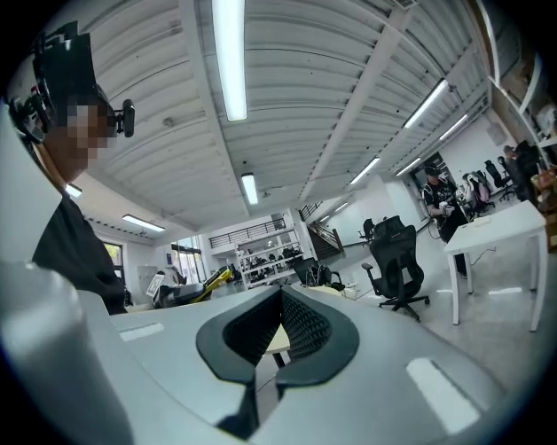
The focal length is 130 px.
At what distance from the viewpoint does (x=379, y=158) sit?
2.551 meters

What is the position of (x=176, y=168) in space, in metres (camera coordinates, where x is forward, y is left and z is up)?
(1.779, 1.662, 0.865)

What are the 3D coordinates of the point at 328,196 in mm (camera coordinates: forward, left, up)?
(4751, -1867, 977)

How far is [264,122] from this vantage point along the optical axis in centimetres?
160.0

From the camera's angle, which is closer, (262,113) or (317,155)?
(262,113)

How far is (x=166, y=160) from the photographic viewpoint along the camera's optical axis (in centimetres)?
154.1

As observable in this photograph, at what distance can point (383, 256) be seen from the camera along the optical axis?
106.6 cm

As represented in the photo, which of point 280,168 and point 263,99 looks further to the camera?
point 280,168

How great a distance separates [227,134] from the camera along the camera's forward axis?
1590mm

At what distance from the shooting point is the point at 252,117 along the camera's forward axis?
146.2cm

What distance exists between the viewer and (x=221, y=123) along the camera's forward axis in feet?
4.591

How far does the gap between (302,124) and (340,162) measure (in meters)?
1.891

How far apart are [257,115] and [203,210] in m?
2.863

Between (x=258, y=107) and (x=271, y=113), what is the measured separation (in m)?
0.215

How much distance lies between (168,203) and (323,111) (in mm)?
3496

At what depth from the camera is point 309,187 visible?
151.31 inches

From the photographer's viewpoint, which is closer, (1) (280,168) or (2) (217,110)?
(2) (217,110)

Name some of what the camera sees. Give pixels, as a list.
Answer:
- knife (214, 278)
